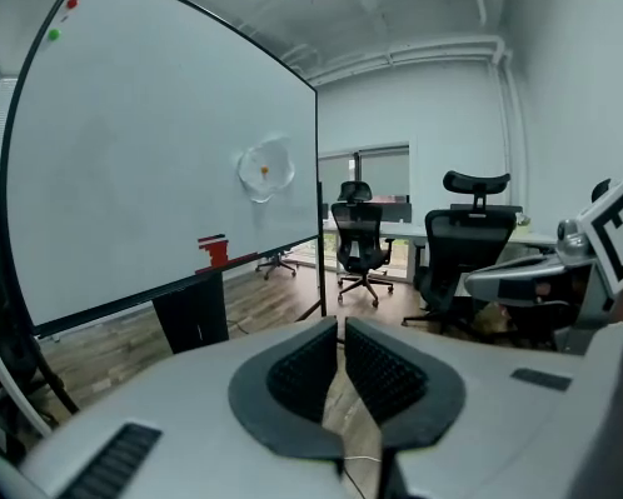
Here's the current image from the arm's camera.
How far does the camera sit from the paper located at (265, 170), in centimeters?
71.6 cm
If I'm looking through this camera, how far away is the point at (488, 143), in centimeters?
137.3 cm
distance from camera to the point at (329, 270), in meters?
2.927 m
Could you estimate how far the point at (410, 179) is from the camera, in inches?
80.2 in
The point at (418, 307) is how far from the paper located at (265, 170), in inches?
74.3 in
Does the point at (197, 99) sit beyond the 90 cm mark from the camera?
no
